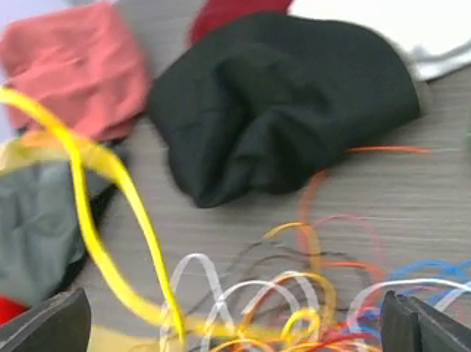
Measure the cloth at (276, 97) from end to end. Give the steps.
Physical span ≈ 20.6 cm
Edges: (169, 162), (378, 36)
Apparent span = √((378 - 169)² + (162 - 36)²) = 244 px
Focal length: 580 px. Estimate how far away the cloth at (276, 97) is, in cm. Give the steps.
Distance from the camera = focal length × physical span / apparent span = 580 × 20.6 / 244 = 49.0 cm
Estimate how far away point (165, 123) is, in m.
0.545
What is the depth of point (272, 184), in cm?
48.1
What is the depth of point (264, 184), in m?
0.480
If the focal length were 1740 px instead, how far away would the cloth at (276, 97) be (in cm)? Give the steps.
Distance from the camera = focal length × physical span / apparent span = 1740 × 20.6 / 244 = 146.9 cm
